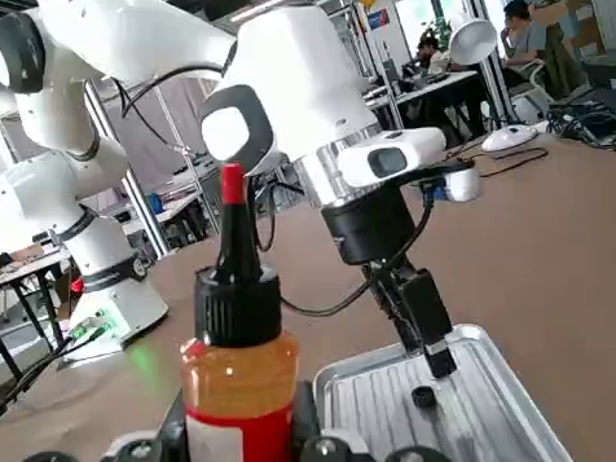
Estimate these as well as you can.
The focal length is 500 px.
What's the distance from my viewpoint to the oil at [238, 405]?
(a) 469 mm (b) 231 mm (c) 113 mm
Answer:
c
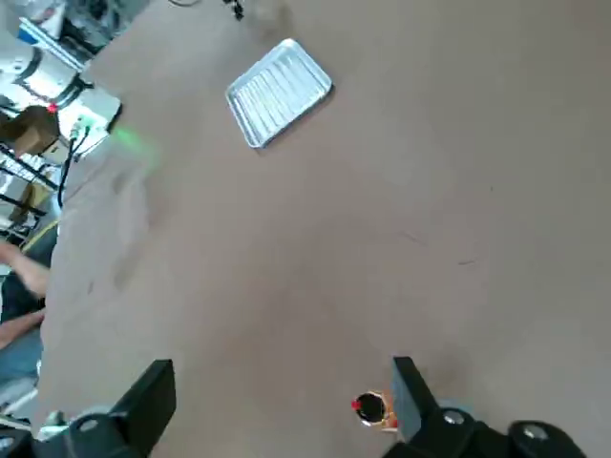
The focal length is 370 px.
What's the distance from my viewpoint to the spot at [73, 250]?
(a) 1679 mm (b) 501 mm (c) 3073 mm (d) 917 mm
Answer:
d
